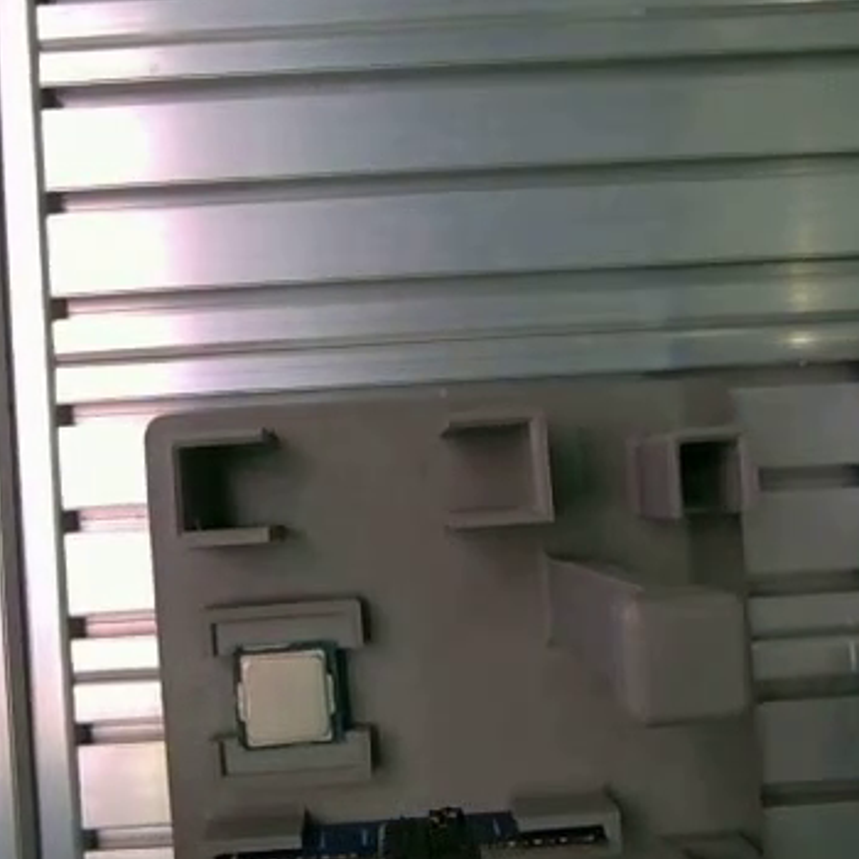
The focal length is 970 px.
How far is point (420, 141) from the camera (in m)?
0.368
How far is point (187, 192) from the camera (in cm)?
36.7
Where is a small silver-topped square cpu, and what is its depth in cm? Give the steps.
Position in the image: (285, 693)
Opposite edges: (236, 700), (334, 694)
Size in the image = √((334 - 236)² + (700 - 694)²) = 98 px
Physical size ≈ 3.5 cm
Depth = focal length × physical size / size in the image = 970 × 3.5 / 98 = 34.6 cm
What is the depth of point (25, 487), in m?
0.364
